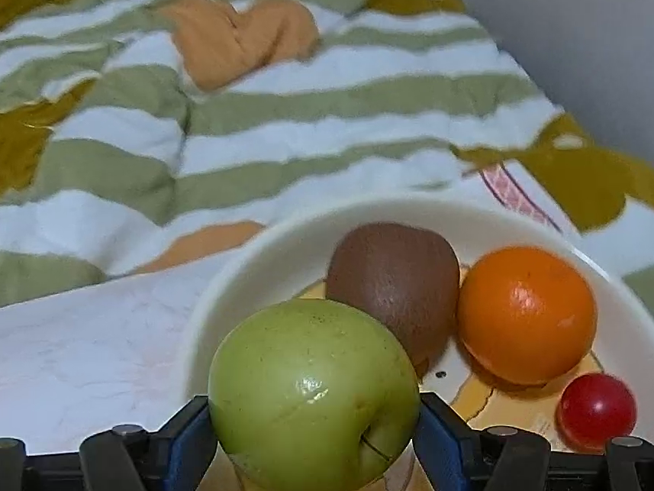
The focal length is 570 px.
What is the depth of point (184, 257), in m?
0.47
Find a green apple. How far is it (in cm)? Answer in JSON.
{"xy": [314, 388], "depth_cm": 12.5}
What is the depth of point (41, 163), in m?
0.49
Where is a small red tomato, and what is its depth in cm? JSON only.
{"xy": [597, 408], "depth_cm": 19.4}
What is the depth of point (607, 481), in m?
0.09
